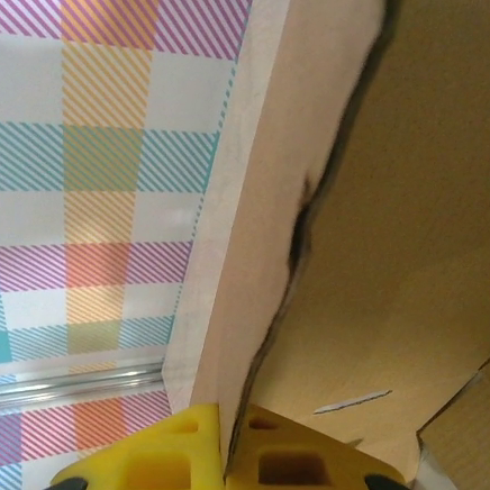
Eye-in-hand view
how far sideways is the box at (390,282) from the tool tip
Around 5 cm right.
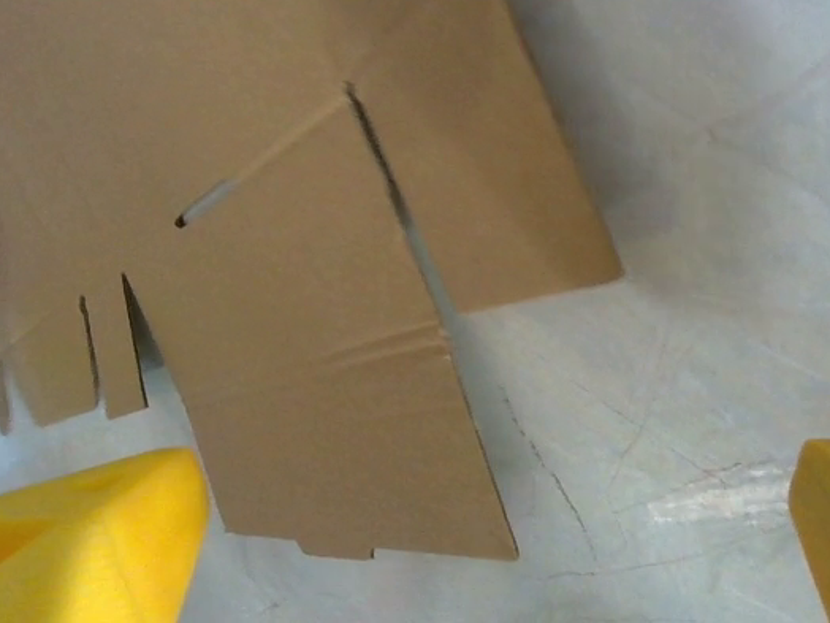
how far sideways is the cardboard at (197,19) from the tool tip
Around 7 cm left.
